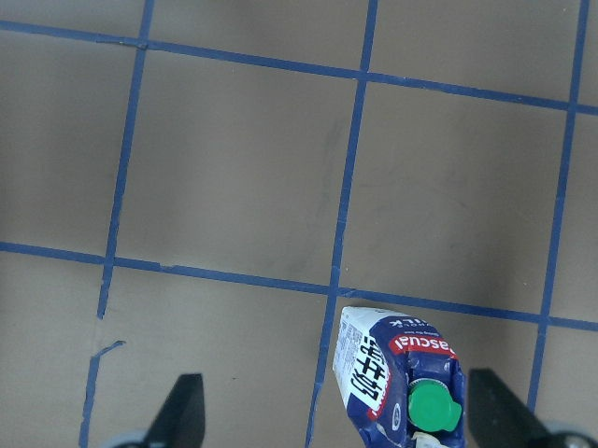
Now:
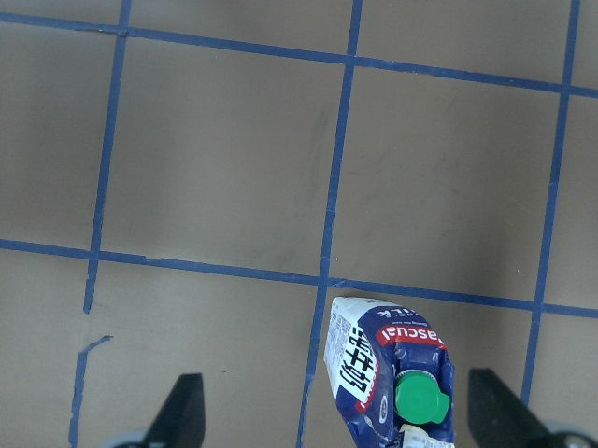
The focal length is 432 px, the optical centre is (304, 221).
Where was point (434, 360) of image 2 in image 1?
[445, 370]
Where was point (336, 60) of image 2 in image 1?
[350, 75]
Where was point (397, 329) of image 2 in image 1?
[410, 338]
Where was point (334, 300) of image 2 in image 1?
[344, 309]
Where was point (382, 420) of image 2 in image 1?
[395, 427]
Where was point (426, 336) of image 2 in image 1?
[438, 346]
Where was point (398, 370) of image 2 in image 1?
[411, 378]
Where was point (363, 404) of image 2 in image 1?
[375, 412]
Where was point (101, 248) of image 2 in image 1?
[116, 255]
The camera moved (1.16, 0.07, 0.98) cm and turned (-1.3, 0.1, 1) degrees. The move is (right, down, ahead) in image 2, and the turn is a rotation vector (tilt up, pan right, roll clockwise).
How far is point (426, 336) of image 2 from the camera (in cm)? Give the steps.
In image 1: (438, 346)
Lens distortion: small
Without the rotation = (438, 346) rotated by (1.3, -0.1, -1) degrees = (438, 333)
Shift in x = 438 - 426 = 12 px
Pixels from centre = 438 - 304 = 134 px
Depth = (focal length * move right - pixels from centre * move ahead) / shift = (432 * 1.16 - 134 * 0.98) / 12 = (501.12 - 131.32) / 12 = 369.8 / 12 = 30.8 cm
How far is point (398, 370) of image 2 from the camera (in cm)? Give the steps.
In image 1: (411, 378)
Lens distortion: small
Without the rotation = (411, 378) rotated by (1.3, -0.1, -1) degrees = (412, 365)
Shift in x = 412 - 398 = 14 px
Pixels from centre = 412 - 304 = 108 px
Depth = (focal length * move right - pixels from centre * move ahead) / shift = (432 * 1.16 - 108 * 0.98) / 14 = (501.12 - 105.84) / 14 = 395.28 / 14 = 28.2 cm
